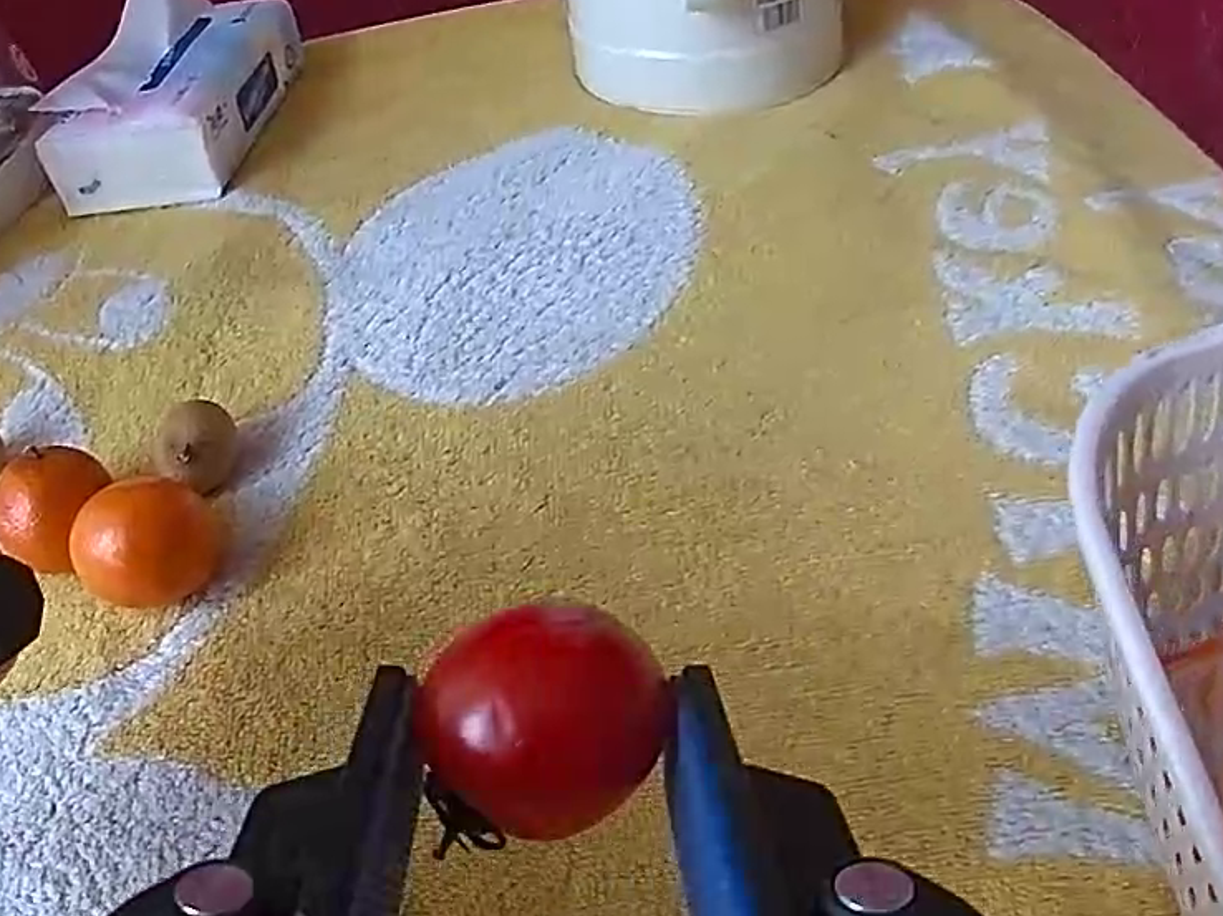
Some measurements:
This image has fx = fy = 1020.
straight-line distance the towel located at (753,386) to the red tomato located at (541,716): 7.6 in
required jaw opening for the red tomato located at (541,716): 1.0 in
